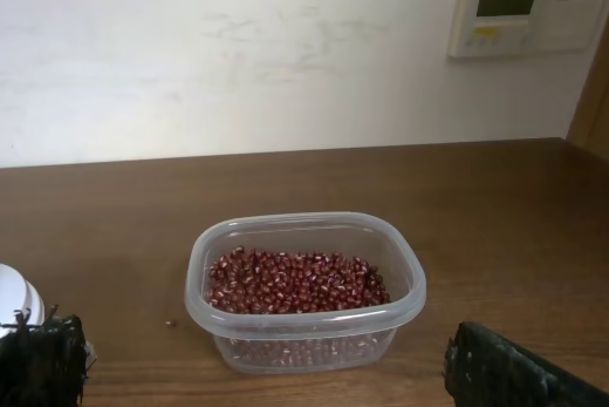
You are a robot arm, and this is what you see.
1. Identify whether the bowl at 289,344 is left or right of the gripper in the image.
Right.
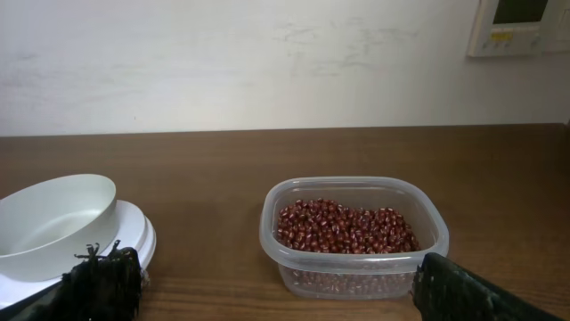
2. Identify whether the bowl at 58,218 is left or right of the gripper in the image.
Left.
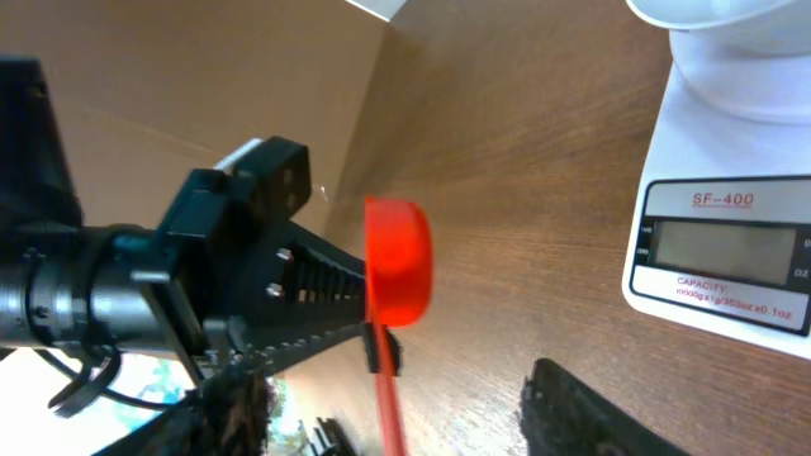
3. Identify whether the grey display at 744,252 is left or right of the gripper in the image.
Right.
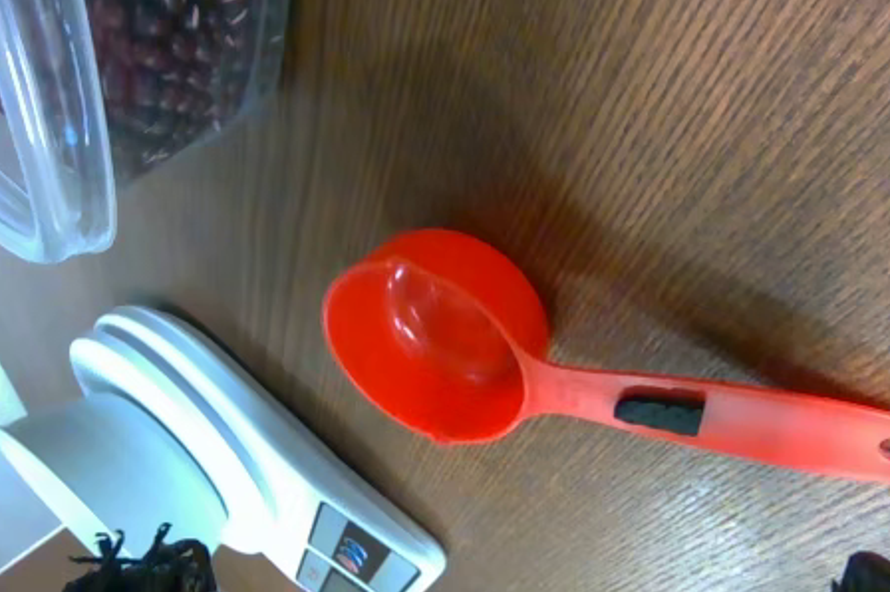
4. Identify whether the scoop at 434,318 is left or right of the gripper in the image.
Left.
